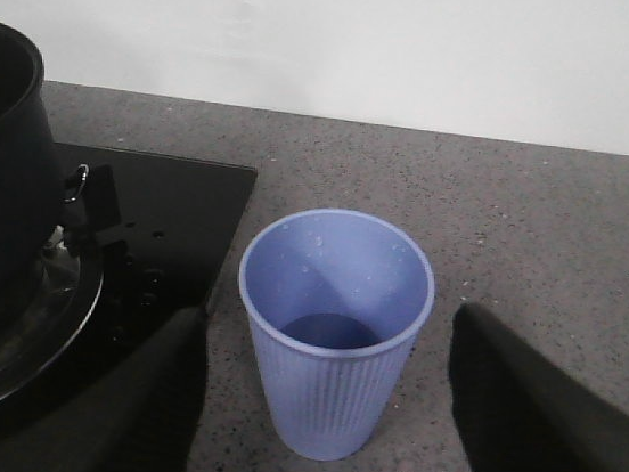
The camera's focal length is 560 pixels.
Query: how far is the pot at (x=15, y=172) in front of gripper along the direction its pointing
Answer in metres.
Result: Approx. 0.142 metres.
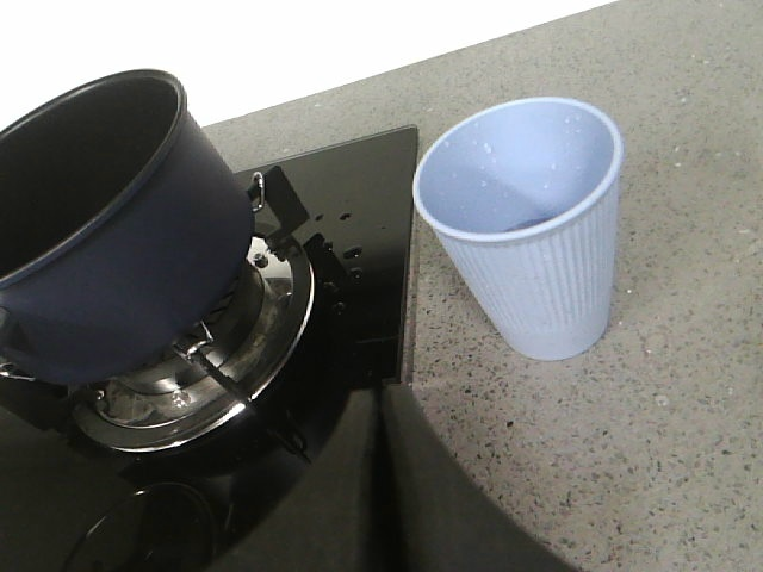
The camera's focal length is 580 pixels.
Query: how far is the pot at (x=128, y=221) in front of gripper along the direction its pointing
Answer in metres.
Result: Approx. 0.148 metres.
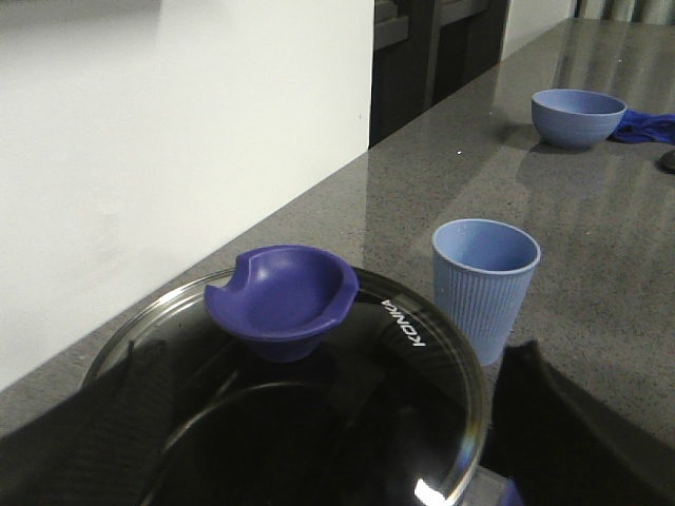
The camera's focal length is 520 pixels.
Query: how far is the pale blue ribbed cup in front of gripper along the direction its pointing
Answer in metres.
Result: Approx. 0.300 metres.
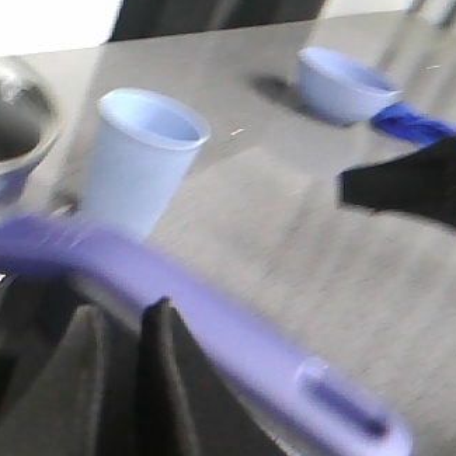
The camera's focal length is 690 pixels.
Query: how far is the cup at (x=119, y=184) in front of gripper along the direction its pointing
Answer in metres.
Result: Approx. 0.352 metres.
